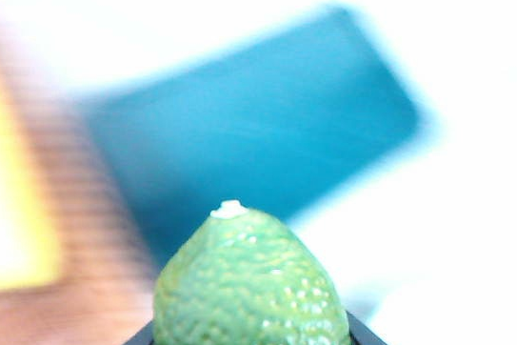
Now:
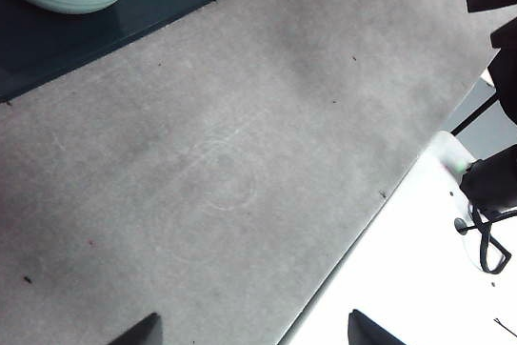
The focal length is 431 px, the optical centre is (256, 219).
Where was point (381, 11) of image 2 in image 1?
out of view
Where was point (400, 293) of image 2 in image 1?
out of view
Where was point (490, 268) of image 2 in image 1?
out of view
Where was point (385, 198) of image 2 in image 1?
out of view
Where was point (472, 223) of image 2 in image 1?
out of view
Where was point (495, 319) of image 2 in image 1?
out of view
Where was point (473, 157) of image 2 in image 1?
out of view
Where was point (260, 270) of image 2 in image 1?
out of view
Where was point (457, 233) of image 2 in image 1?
out of view
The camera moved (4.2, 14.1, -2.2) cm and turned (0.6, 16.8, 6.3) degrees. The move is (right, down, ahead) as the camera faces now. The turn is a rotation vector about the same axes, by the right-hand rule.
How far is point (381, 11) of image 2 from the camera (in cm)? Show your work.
Same point in image 1: out of view, so can't triangulate
Depth ≈ 53.3 cm
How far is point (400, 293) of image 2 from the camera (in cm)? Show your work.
Same point in image 1: out of view, so can't triangulate
Depth ≈ 40.5 cm
